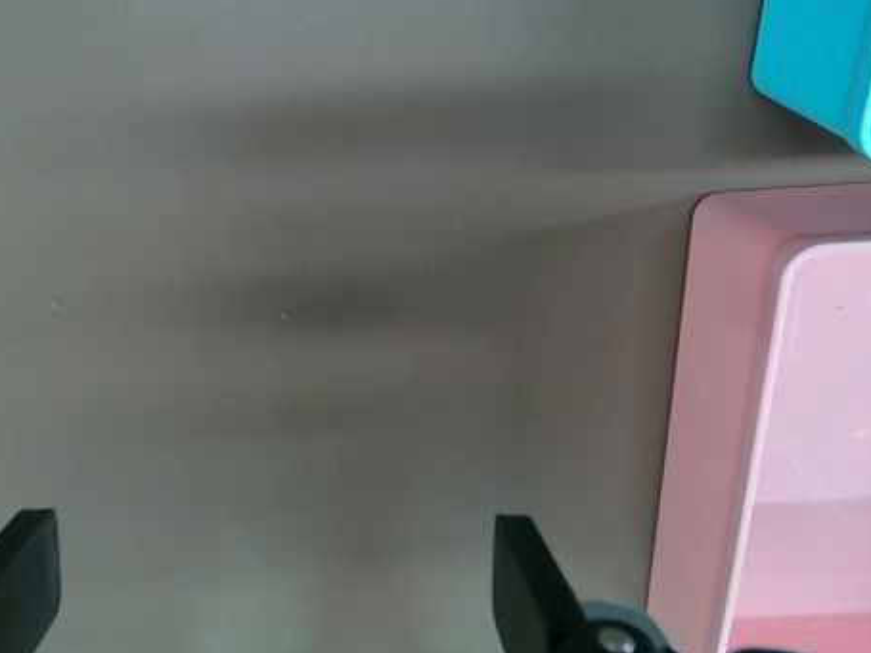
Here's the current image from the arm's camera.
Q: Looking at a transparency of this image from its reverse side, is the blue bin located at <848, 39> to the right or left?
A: Left.
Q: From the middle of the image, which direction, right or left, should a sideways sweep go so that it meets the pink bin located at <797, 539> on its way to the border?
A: Right.
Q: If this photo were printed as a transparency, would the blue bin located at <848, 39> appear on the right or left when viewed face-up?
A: Right.
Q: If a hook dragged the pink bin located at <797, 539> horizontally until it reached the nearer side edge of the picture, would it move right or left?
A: Right.
